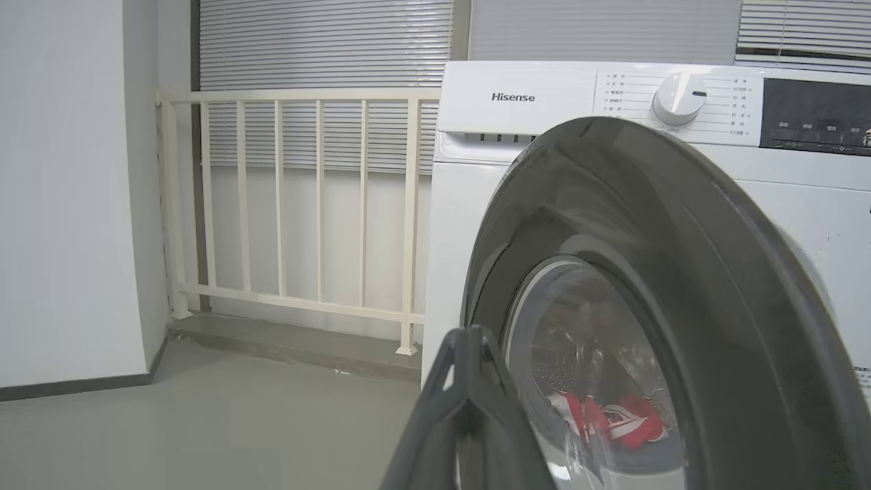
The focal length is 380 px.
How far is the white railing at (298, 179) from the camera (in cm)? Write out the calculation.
Physical size ≈ 67.4 cm
Edges: (298, 89), (298, 308)
Size in the image = 308 - 89 = 219 px
Depth = focal length · physical size / size in the image = 380 · 67.4 / 219 = 116.9 cm
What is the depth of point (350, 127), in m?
1.141
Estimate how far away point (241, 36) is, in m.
1.342
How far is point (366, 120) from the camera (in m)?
1.110
